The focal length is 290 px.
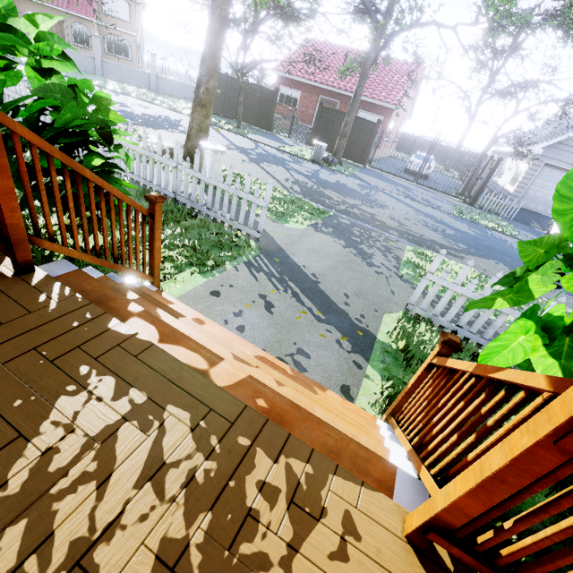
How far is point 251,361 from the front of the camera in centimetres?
235

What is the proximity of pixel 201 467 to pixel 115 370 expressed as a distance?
0.73 m

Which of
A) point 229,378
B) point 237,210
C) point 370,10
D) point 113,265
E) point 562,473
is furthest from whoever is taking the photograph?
point 370,10

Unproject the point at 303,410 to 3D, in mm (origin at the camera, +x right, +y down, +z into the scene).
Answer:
(107, 760, 1755)

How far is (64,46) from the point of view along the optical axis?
11.0 ft

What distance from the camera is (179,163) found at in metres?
5.30

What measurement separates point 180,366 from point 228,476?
0.68 m

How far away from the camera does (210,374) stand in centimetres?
179

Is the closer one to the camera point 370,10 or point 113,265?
point 113,265

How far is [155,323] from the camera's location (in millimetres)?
2014

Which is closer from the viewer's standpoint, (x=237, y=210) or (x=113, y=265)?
(x=113, y=265)

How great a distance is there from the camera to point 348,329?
384 centimetres

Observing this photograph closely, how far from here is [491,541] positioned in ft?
3.61

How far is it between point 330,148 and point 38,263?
18528 millimetres

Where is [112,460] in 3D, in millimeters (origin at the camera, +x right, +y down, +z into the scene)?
(-764, 764, 1257)

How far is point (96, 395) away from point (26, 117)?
333 centimetres

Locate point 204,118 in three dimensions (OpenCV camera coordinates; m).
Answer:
(-2.34, -4.79, 8.17)

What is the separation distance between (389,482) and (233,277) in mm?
3108

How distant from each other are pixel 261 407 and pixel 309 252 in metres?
4.21

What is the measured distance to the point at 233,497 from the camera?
1262 millimetres

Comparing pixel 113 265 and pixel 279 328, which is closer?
pixel 113 265

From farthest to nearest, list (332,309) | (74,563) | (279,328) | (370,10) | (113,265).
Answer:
(370,10) > (332,309) > (279,328) > (113,265) > (74,563)

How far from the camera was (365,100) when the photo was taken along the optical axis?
21.2m
